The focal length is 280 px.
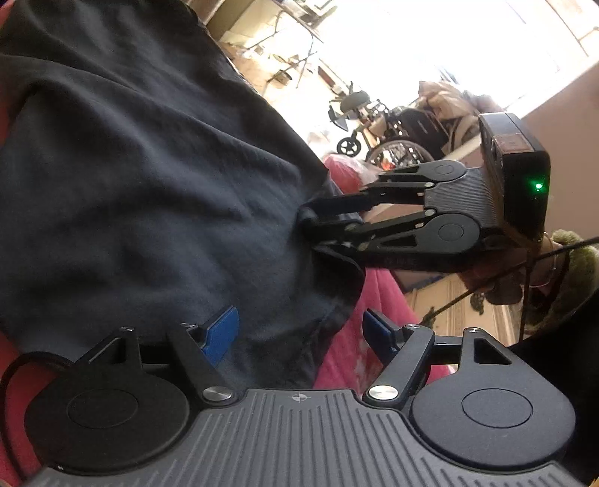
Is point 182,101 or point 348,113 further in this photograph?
point 348,113

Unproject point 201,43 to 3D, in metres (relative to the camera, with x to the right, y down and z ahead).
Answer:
(-0.110, -0.227, 0.238)

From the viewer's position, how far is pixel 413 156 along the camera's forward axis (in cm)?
148.6

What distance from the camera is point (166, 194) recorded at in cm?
16.7

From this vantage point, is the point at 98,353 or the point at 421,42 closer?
the point at 98,353

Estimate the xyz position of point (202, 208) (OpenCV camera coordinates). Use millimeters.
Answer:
(-67, -28, 186)

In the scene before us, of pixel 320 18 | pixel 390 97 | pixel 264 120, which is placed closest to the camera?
pixel 264 120

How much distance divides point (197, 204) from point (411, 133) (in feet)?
5.123

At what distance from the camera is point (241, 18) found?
1.284m

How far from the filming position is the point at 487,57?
167.4 centimetres

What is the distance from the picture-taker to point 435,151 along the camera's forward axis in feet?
4.345

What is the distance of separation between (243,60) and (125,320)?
1886 millimetres

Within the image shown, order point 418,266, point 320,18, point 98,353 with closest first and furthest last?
point 98,353 → point 418,266 → point 320,18

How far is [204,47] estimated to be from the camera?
241mm

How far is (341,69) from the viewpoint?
2274 mm

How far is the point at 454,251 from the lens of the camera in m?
0.168

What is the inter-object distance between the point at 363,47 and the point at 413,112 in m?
1.391

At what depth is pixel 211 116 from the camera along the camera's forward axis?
23.4cm

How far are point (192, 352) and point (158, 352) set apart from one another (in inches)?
0.75

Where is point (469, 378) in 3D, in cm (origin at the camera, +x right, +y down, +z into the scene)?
(4.6, 3.5, 6.1)

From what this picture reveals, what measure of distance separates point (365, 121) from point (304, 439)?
6.169 ft

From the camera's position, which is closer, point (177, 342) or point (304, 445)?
point (304, 445)

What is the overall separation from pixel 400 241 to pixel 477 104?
1447 millimetres
